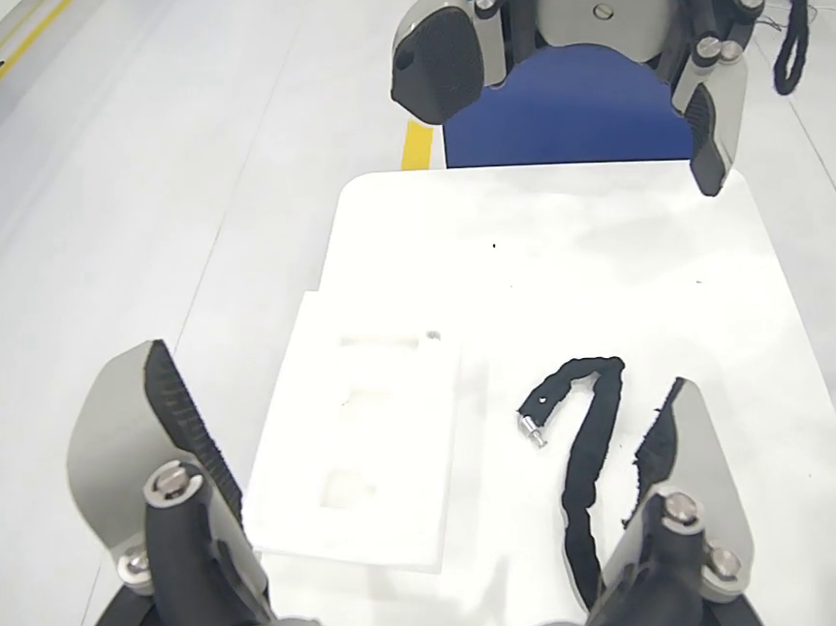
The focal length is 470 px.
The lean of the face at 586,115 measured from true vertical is 3°.
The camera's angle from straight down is 36°.
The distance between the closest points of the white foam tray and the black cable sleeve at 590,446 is 0.072 m.
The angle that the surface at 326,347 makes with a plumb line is 82°.
